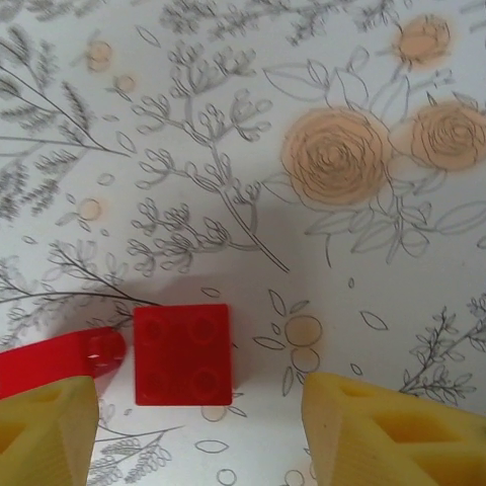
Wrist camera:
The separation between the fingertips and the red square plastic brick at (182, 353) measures 3.2cm.
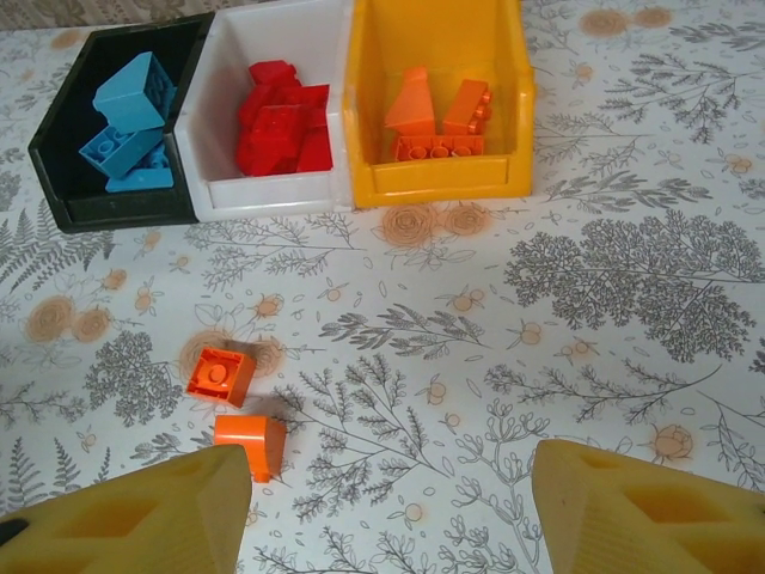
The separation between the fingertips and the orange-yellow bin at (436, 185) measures 24.6cm.
